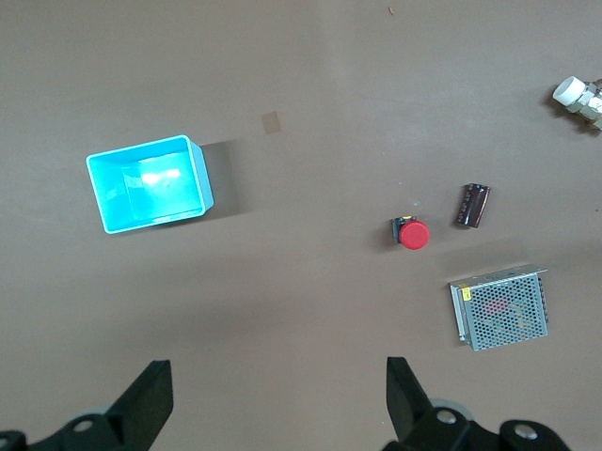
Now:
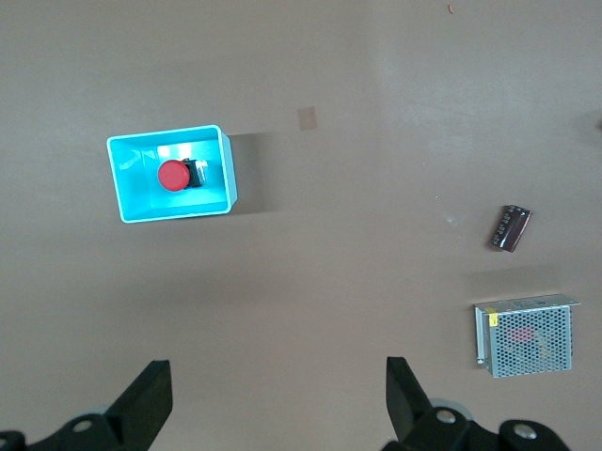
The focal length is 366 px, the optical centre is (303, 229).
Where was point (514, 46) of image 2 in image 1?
[453, 38]
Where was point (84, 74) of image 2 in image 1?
[63, 103]
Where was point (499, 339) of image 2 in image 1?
[474, 312]
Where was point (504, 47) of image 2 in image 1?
[444, 40]
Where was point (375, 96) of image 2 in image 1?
[331, 96]
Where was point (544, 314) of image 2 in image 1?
[514, 283]
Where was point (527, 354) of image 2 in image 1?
[503, 325]
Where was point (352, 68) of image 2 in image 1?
[307, 72]
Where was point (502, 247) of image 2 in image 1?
[467, 224]
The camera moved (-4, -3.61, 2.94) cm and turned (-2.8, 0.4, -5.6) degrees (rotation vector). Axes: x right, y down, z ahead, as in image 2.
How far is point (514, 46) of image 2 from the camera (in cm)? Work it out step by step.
Match in image 1: (453, 38)
Lens distortion: small
Without the rotation = (453, 38) rotated by (2.8, -0.4, 5.6) degrees = (473, 31)
Parallax in x = 473 - 514 = -41 px
Pixels from centre = 473 - 303 = 170 px
Depth = (focal length * move right - pixels from centre * move ahead) / parallax = (366 * (-4) - 170 * 2.94) / (-41) = (-1464 - 499.8) / (-41) = -1963.8 / (-41) = 47.9 cm
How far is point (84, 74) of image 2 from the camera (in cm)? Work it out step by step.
Match in image 1: (63, 103)
Lens distortion: small
Without the rotation = (63, 103) rotated by (2.8, -0.4, 5.6) degrees = (69, 58)
Parallax in y = 58 - 74 = -16 px
Pixels from centre = 58 - 229 = -171 px
Depth = (focal length * move down - pixels from centre * move ahead) / parallax = (366 * (-3.61) - (-171) * 2.94) / (-16) = (-1321.26 - (-502.74)) / (-16) = -818.52 / (-16) = 51.2 cm
